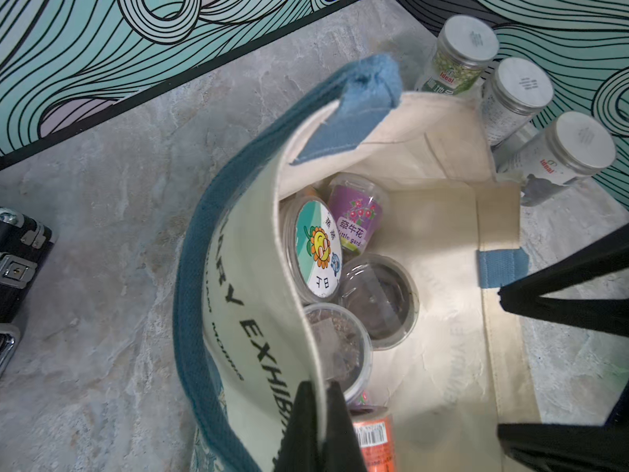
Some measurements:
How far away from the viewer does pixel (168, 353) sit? Roughly 28.7 cm.
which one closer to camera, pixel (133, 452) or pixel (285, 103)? Pixel (133, 452).
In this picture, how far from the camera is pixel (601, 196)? Roughly 44.8 cm.
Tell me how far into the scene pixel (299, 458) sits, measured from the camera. Roughly 6.2 cm.
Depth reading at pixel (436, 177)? Roughly 25.9 cm.
